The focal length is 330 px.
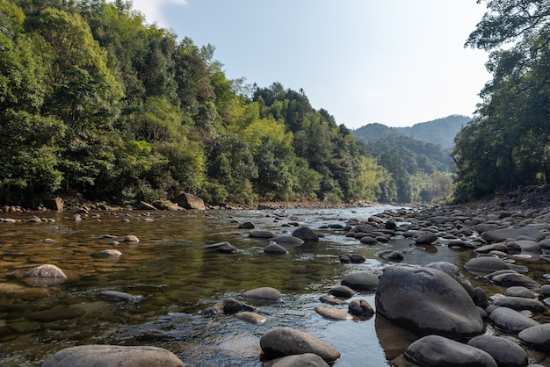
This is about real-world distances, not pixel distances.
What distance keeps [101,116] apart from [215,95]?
34.2 m

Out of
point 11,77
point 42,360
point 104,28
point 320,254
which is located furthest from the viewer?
point 104,28

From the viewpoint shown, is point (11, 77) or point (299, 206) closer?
point (11, 77)

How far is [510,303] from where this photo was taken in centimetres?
341

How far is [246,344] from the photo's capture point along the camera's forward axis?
2496 millimetres

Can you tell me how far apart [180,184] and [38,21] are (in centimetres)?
1459

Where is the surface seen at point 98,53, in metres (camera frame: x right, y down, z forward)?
(-13.14, -9.67, 24.56)

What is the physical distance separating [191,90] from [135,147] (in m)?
24.8

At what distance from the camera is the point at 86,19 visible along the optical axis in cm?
3431

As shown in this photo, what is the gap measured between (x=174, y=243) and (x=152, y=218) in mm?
6975

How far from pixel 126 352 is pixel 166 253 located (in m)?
4.25

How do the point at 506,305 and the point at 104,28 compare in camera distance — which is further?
the point at 104,28

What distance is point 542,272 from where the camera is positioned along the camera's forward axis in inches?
197

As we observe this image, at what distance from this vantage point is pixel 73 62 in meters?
21.6

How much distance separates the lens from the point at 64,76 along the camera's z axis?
2111 centimetres

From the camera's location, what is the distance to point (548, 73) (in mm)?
18078

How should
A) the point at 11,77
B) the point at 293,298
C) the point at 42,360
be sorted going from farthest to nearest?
the point at 11,77 → the point at 293,298 → the point at 42,360

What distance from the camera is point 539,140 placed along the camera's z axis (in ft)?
65.8

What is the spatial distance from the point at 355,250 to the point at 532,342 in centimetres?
463

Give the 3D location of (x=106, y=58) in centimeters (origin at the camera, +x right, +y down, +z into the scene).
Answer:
(-1470, -1094, 2877)

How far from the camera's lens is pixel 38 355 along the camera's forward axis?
212 cm

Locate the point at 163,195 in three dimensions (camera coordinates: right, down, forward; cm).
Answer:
(-743, 79, 2200)

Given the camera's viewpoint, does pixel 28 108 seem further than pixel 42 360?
Yes
